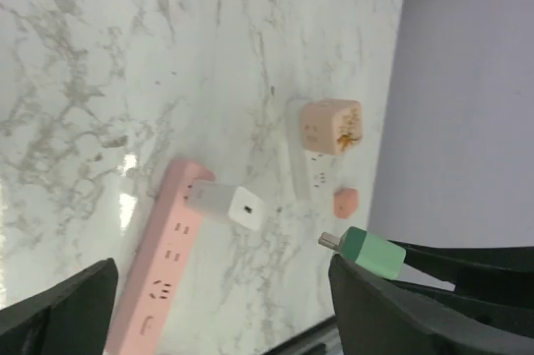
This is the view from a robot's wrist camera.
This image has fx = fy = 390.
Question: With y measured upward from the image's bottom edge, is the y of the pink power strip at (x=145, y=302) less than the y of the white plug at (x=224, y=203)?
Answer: Yes.

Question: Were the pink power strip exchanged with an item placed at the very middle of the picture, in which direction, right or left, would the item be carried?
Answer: Left.

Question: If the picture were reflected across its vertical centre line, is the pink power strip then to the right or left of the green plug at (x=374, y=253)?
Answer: Right.

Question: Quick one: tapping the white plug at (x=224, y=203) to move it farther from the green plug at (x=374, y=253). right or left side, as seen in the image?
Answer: Right.

